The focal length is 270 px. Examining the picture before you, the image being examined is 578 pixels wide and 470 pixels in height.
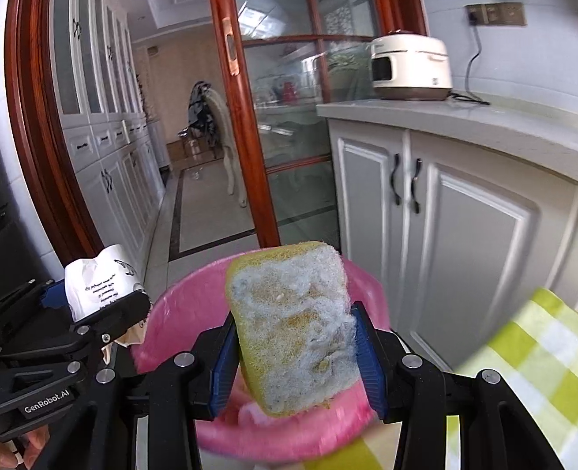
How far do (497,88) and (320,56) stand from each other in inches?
26.68

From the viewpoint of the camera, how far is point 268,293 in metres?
0.11

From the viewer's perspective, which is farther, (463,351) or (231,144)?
(231,144)

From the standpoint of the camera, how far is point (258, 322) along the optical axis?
0.332ft

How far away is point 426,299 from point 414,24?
1.10 metres

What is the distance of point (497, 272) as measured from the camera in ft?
1.26

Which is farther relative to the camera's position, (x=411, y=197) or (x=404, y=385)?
(x=411, y=197)

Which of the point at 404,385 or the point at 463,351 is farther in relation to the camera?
the point at 463,351

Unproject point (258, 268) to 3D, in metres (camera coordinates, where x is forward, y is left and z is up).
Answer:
(0.110, 0.012, -0.013)

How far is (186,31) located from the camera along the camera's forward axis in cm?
357.9

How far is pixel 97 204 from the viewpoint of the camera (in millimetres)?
1095

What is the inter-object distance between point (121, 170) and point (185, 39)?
397.4cm

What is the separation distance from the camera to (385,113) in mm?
527

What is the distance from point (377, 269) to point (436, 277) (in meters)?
0.29

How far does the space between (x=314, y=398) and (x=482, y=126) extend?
42.3 cm

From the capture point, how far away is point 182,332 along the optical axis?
0.29m

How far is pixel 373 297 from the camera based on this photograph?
22.6 cm

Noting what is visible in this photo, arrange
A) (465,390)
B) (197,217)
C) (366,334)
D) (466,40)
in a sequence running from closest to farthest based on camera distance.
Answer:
(465,390), (366,334), (466,40), (197,217)

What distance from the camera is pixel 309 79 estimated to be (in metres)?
0.92

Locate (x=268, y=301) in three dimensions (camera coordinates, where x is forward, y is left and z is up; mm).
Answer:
(104, 8, -26)

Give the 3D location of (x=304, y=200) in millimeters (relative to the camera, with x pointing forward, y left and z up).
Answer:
(1138, -64, 145)

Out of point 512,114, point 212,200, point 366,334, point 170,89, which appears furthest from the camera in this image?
point 170,89
